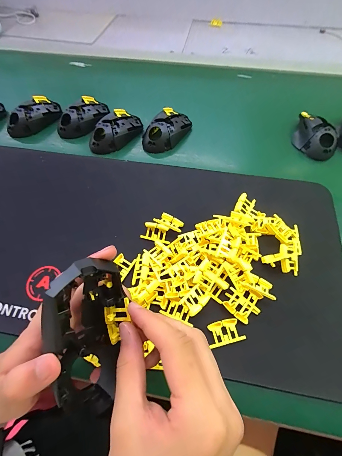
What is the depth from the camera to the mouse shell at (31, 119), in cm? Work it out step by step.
Edges: (9, 135), (57, 103)
Real size across the view ~ 12.0 cm
Apparent size = sqrt((57 - 9)**2 + (135 - 103)**2) = 58 px
Focal length ~ 230 px
Distance = focal length * real size / apparent size = 230 * 12.0 / 58 = 47.6 cm
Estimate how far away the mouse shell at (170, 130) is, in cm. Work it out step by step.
Edges: (145, 151), (182, 114)
Real size across the view ~ 10.6 cm
Apparent size = sqrt((182 - 145)**2 + (151 - 114)**2) = 52 px
Distance = focal length * real size / apparent size = 230 * 10.6 / 52 = 46.9 cm
